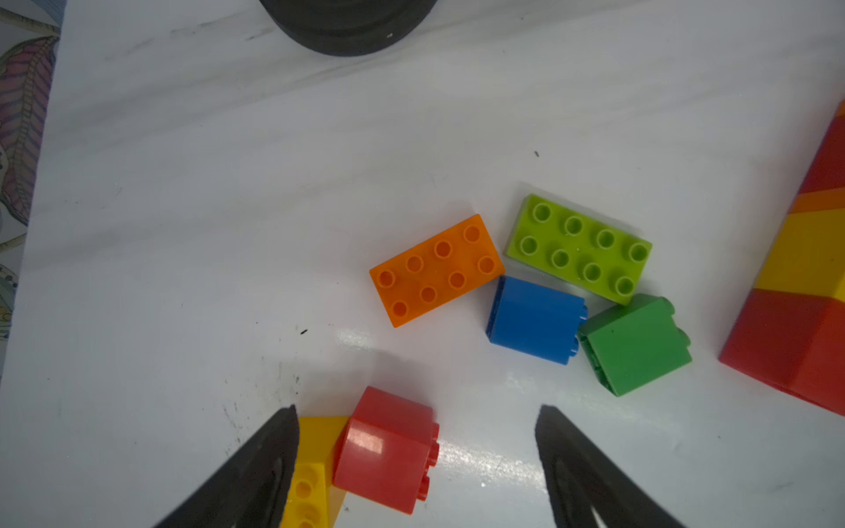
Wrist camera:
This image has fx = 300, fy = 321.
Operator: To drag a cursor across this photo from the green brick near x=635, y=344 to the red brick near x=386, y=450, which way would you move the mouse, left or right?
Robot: left
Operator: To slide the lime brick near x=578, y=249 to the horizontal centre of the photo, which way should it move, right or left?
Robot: left
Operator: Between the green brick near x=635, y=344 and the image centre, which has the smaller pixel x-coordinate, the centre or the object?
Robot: the centre
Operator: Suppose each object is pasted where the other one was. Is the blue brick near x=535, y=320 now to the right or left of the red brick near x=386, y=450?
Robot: left
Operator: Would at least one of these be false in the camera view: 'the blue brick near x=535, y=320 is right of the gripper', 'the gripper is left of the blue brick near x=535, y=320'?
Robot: no
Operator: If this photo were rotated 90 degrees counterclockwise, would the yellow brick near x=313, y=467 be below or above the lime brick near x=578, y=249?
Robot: below
